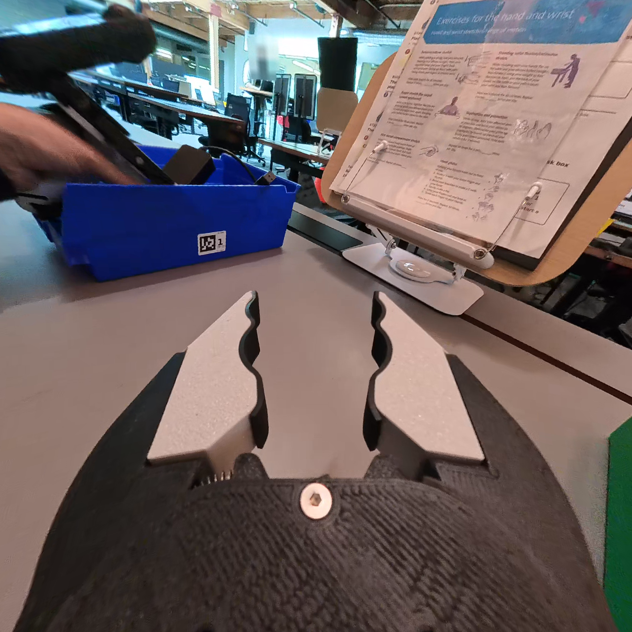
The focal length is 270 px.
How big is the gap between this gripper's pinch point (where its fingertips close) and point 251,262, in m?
0.269

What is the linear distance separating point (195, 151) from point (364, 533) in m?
0.435

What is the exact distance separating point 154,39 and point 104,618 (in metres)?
0.362

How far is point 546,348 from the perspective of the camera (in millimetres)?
361

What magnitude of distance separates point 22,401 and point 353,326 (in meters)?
0.281

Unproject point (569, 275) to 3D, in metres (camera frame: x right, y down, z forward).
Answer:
(2.174, -0.346, 2.273)

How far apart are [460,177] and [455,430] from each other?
351 millimetres

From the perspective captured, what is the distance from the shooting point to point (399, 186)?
1.154ft

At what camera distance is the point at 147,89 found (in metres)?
3.295

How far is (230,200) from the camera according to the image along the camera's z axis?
0.334 meters

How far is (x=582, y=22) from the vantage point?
10.93 inches

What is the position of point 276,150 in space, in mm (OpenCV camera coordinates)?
(-313, -1317, 2107)

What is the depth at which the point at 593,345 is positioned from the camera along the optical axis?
39.5 cm

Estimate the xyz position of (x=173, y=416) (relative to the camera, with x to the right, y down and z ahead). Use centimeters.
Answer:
(-3.7, 2.6, 6.9)

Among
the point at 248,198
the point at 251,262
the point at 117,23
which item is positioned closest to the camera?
the point at 117,23

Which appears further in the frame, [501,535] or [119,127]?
[119,127]

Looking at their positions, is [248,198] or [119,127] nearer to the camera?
[119,127]

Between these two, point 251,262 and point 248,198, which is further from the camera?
point 251,262

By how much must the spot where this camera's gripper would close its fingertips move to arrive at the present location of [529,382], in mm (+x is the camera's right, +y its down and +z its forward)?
(238, 89, 144)

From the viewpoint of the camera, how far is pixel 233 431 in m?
0.066

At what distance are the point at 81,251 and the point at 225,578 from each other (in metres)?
0.317

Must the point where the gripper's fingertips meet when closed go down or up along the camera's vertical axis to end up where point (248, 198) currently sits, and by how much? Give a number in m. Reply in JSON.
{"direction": "up", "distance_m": 0.141}

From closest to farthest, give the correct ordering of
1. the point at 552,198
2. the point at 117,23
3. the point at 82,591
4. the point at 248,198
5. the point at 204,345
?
the point at 82,591 < the point at 204,345 < the point at 117,23 < the point at 552,198 < the point at 248,198

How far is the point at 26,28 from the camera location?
194mm

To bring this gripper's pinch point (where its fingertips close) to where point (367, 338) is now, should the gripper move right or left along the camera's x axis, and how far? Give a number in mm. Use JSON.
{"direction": "right", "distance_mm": 59}

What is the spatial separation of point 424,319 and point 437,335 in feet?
0.113

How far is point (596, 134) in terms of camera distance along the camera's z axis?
26.5 cm
